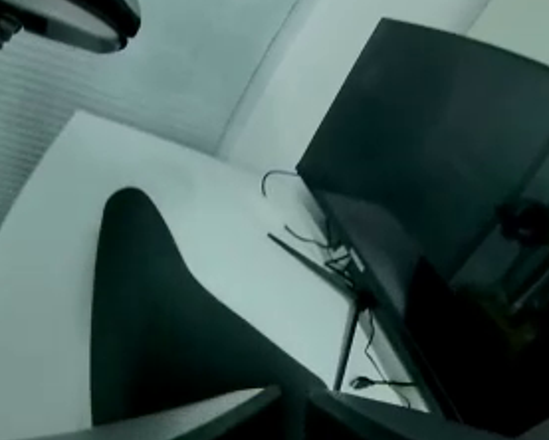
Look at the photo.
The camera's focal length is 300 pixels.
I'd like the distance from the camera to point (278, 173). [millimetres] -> Approximately 872 mm
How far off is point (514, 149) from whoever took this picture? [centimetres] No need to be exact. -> Approximately 27 cm
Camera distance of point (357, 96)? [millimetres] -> Approximately 537 mm
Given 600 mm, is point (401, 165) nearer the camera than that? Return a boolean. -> True
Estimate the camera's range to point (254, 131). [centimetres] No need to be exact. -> Approximately 78 cm
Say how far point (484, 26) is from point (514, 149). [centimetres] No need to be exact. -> Approximately 67 cm
